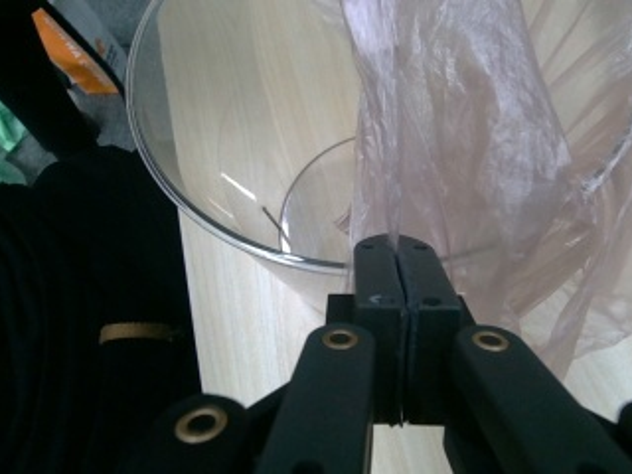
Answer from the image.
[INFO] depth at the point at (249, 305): 278mm
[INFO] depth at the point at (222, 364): 267mm
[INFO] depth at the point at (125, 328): 361mm
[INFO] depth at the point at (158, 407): 361mm
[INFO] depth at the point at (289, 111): 319mm
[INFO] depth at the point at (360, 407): 56mm
